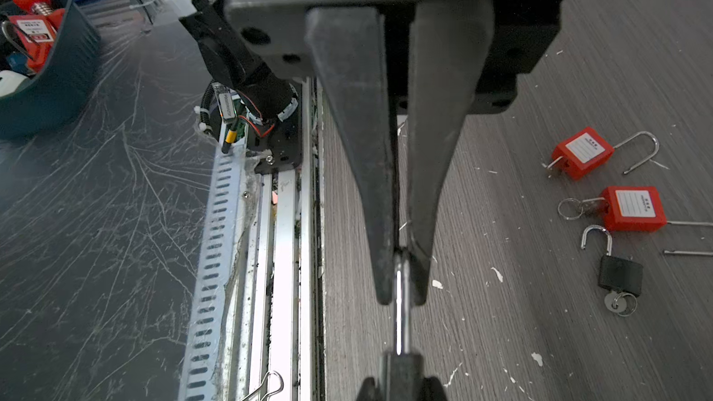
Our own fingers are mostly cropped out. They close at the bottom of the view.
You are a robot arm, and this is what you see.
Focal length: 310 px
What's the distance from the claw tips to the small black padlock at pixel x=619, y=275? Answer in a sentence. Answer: Measured at the fingertips, my distance to the small black padlock at pixel x=619, y=275 is 27.2 cm.
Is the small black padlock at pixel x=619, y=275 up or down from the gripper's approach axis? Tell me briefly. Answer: Move down.
